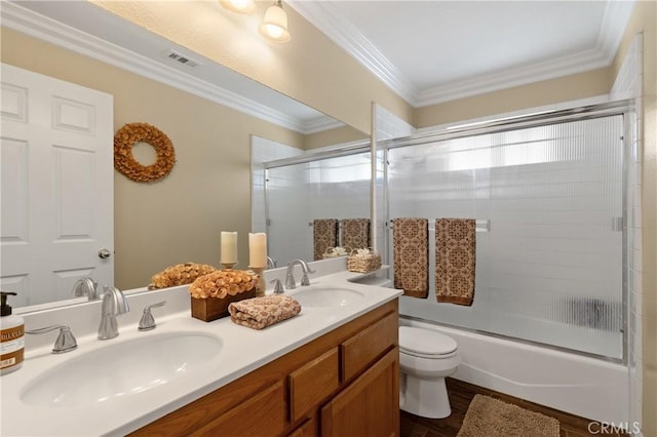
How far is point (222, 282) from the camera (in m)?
1.115
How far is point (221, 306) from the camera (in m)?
1.066
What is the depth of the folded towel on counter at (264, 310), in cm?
103.1
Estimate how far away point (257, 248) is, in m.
1.360
